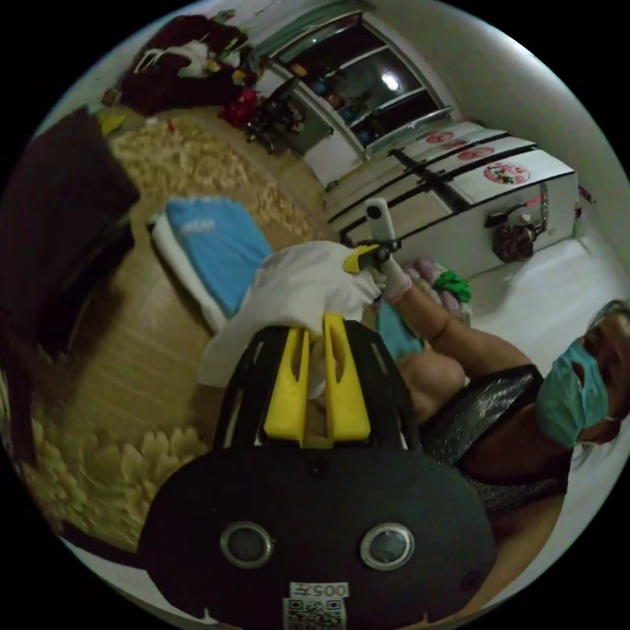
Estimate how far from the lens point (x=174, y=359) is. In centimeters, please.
About 27.8 cm
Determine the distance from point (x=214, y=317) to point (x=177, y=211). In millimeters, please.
About 215 mm
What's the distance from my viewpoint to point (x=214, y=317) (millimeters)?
About 304 mm
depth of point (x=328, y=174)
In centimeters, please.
About 279.4 cm
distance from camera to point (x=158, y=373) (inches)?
About 9.7 in
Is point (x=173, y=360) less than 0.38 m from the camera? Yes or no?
Yes
